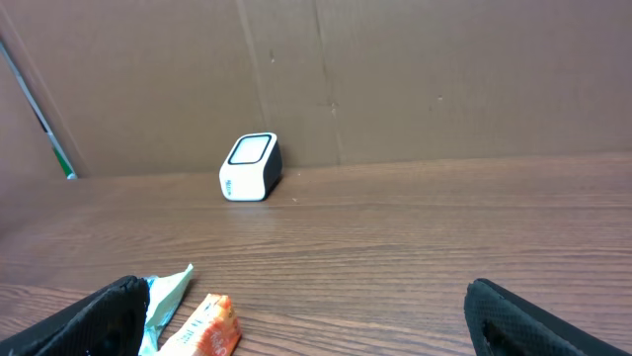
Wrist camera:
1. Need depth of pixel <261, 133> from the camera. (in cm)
68.3 centimeters
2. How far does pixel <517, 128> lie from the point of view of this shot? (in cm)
52.8 centimeters
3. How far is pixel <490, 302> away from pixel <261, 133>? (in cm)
63.3 centimeters
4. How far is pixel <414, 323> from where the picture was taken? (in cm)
29.2 centimeters
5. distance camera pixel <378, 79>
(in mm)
562 millimeters
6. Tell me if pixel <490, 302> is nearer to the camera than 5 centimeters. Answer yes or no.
No
